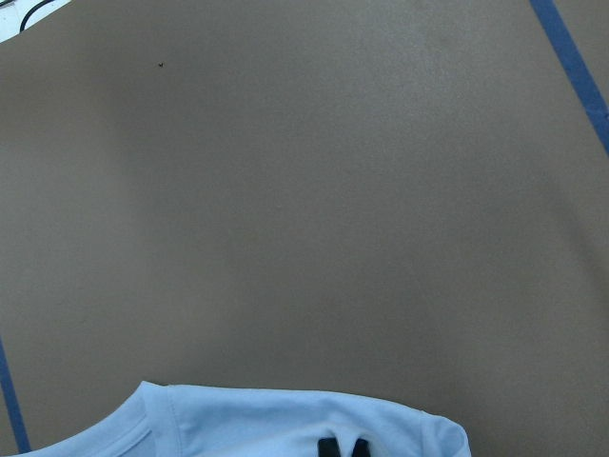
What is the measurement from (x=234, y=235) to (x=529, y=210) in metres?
0.166

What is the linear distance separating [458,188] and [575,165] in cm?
5.8

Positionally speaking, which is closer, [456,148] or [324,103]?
[456,148]

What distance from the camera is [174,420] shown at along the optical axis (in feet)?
0.870

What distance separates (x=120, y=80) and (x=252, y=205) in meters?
0.130

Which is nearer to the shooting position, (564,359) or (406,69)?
(564,359)

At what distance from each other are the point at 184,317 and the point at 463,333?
16.4cm

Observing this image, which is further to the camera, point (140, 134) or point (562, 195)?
point (140, 134)

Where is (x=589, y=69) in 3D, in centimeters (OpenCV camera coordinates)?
(14.7, -8.2, 22.7)

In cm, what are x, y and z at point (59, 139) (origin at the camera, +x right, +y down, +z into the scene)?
(-17.2, -6.1, 30.7)

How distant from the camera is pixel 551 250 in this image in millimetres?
225

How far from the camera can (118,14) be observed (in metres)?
0.303

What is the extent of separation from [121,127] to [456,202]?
0.220 m

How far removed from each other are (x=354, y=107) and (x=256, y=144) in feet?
0.208

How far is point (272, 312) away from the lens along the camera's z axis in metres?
0.260

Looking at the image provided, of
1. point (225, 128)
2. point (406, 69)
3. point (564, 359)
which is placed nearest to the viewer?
point (564, 359)

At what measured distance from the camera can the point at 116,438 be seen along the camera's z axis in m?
0.275

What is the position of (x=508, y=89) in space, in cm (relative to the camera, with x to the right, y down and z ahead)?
(10.9, -7.4, 23.6)

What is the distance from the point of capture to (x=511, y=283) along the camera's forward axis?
9.01 inches

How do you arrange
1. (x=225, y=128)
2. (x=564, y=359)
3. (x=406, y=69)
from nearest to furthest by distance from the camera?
(x=564, y=359), (x=406, y=69), (x=225, y=128)

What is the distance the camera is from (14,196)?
0.312 metres

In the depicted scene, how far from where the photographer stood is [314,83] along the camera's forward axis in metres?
0.264

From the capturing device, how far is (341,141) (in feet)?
0.845
